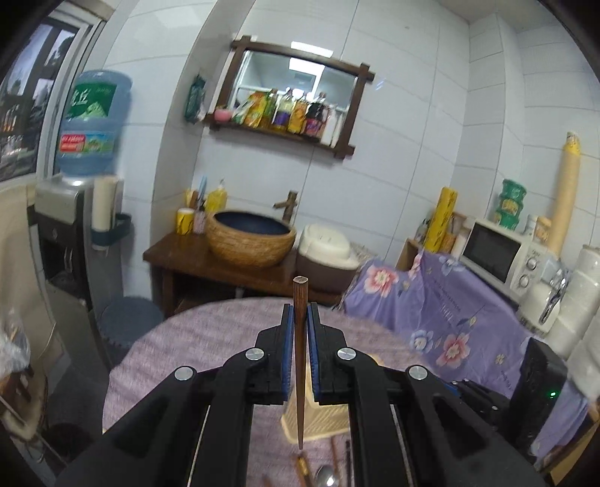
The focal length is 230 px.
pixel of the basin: (250, 238)
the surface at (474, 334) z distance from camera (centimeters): 63
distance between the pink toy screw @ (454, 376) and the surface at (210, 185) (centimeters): No pink toy screw visible
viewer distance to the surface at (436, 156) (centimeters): 113
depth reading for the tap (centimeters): 109
